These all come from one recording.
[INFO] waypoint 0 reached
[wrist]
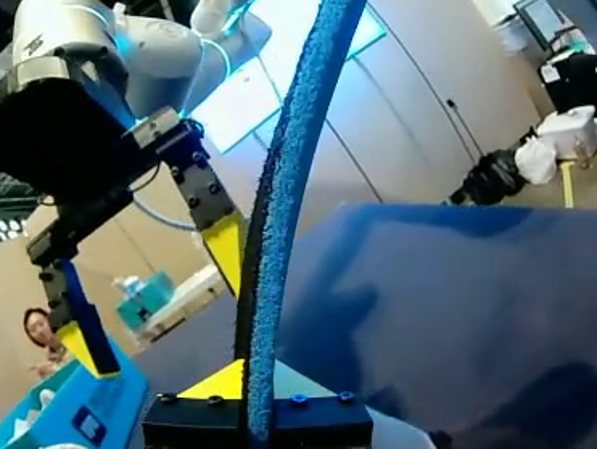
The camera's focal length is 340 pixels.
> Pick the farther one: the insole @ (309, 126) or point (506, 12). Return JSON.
{"result": "point (506, 12)"}
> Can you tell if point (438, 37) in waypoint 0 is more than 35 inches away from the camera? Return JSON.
{"result": true}
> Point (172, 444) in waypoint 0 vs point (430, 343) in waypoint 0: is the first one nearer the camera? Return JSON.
{"result": true}
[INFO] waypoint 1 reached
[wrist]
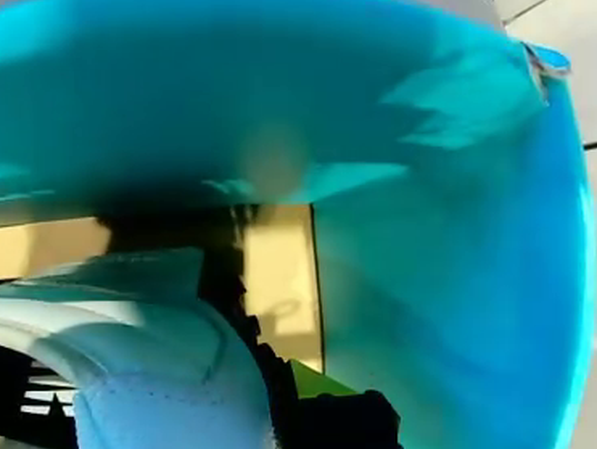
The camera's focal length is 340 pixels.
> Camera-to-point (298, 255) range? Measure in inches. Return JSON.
{"result_in": 6.7}
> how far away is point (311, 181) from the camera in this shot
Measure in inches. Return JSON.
{"result_in": 4.8}
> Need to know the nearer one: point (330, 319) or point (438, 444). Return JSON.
{"result": "point (438, 444)"}
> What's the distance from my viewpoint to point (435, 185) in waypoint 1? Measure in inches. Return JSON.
{"result_in": 3.3}
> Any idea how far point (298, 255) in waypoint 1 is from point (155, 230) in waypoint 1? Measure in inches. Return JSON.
{"result_in": 2.8}
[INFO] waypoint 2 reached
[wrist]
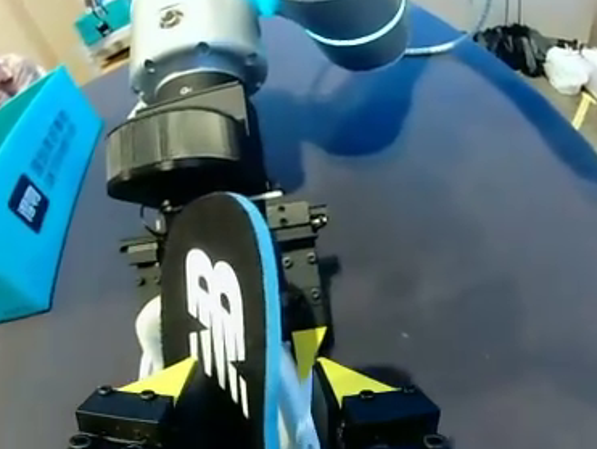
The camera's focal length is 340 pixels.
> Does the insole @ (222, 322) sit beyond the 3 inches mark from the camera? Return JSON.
{"result": true}
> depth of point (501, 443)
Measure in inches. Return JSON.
{"result_in": 6.3}
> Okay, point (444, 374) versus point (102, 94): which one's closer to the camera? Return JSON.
{"result": "point (444, 374)"}
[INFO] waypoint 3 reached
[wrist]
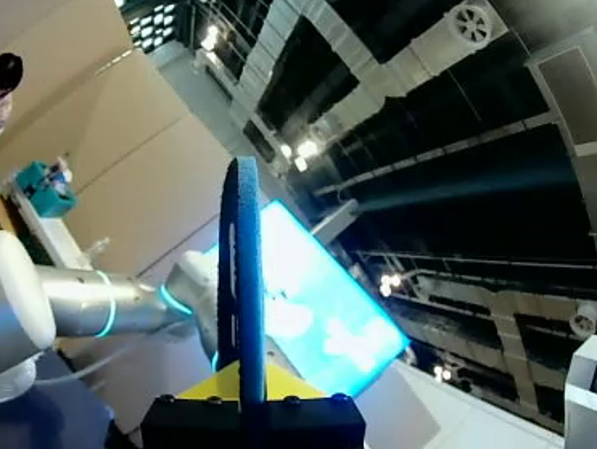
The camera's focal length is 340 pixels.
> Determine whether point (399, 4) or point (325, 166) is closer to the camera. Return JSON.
{"result": "point (399, 4)"}
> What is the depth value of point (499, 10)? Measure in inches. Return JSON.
{"result_in": 115.5}
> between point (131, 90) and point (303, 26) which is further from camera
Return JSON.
{"result": "point (303, 26)"}
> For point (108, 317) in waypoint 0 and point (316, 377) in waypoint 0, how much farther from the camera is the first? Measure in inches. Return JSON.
{"result_in": 77.0}
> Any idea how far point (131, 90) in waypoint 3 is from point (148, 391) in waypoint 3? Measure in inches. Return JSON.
{"result_in": 84.9}
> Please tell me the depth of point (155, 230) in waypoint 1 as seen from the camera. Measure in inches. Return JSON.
{"result_in": 5.9}
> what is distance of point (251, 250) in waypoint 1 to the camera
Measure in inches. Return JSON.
{"result_in": 6.4}
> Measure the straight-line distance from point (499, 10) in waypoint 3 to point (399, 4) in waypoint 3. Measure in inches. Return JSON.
{"result_in": 59.5}
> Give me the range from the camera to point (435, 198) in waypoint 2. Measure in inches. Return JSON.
{"result_in": 11.2}
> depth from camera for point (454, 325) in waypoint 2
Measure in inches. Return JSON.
{"result_in": 8.5}
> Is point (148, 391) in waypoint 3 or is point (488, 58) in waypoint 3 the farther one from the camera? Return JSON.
{"result": "point (488, 58) in waypoint 3"}
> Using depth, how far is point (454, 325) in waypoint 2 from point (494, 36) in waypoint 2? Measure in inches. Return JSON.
{"result_in": 87.8}
